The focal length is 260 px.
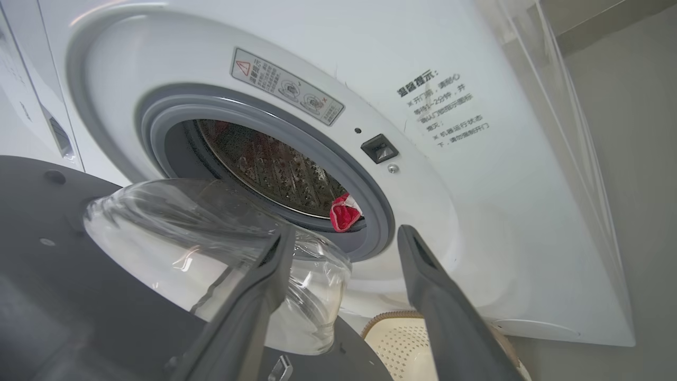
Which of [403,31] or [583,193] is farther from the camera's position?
[583,193]

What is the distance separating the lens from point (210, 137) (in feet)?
1.427

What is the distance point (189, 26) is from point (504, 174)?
0.727ft

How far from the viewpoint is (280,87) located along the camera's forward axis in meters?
0.186

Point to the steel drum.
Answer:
(275,163)

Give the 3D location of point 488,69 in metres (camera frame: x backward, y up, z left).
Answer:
(-0.117, 0.066, -0.069)

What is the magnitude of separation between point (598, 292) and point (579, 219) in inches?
5.14

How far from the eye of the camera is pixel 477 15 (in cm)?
10.4

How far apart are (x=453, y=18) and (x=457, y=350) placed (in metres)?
0.124

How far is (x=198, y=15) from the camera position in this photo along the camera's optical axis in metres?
0.141

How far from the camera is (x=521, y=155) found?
0.147 m

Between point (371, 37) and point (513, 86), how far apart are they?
0.234 ft

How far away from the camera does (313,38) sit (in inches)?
5.15

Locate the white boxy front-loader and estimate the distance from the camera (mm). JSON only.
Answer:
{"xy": [449, 185], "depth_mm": 186}

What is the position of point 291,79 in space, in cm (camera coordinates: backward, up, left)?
(-17.7, 9.1, 3.2)

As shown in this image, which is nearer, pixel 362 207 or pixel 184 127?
pixel 362 207

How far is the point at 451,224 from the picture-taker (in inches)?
9.56

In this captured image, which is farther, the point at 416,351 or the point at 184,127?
the point at 416,351

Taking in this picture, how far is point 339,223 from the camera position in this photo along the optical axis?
1.479ft
